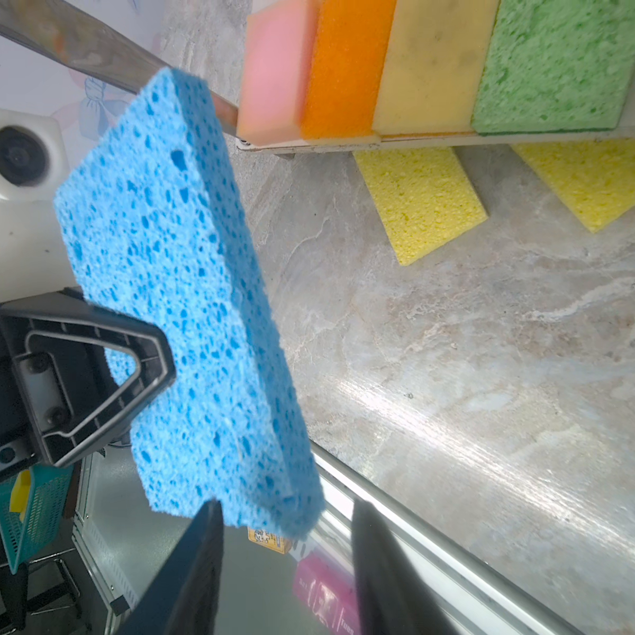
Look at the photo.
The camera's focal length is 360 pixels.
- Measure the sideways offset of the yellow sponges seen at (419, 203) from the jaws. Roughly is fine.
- 4 in to the right
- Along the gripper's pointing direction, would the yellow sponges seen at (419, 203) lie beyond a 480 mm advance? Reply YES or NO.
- NO
